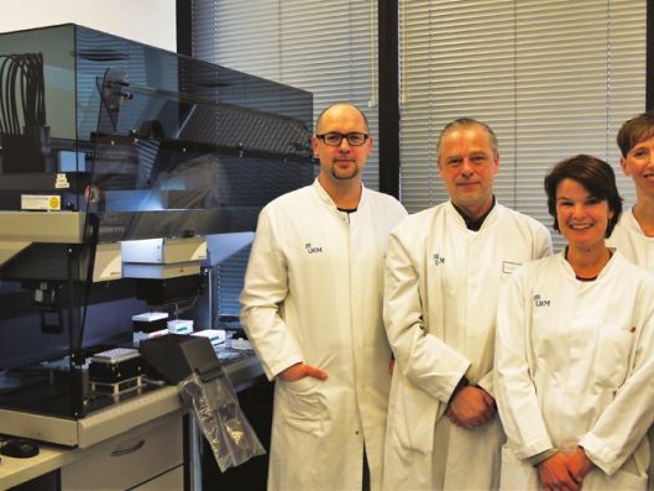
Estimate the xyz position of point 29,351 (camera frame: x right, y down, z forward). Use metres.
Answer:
(-0.83, 0.30, 1.91)

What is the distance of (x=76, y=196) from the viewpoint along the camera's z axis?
1.77 meters

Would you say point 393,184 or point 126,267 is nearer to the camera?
point 126,267

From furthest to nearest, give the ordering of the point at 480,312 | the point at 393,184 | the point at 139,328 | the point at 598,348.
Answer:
the point at 393,184, the point at 139,328, the point at 480,312, the point at 598,348

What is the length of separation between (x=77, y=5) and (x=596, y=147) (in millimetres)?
2171

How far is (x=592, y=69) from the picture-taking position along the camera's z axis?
2.72m

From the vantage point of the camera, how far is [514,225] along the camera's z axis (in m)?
1.97

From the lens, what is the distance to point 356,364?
209 centimetres

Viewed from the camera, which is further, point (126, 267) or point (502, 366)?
point (126, 267)

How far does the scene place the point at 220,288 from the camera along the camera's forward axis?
2681 millimetres

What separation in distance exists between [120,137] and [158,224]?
0.91 ft

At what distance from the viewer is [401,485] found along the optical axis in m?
1.96

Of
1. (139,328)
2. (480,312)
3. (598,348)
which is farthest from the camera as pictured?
(139,328)

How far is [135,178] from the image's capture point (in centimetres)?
203

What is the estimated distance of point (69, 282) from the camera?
1.76 meters

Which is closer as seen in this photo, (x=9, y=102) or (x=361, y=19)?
(x=9, y=102)

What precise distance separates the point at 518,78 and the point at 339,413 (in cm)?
165

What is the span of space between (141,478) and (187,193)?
2.99 feet

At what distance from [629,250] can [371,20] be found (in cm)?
174

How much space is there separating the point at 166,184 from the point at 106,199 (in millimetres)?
338

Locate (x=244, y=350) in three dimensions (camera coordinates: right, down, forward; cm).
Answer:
(-30, 38, 245)

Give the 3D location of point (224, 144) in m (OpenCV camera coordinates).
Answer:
(-0.38, -0.38, 2.51)

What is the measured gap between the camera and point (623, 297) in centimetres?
162
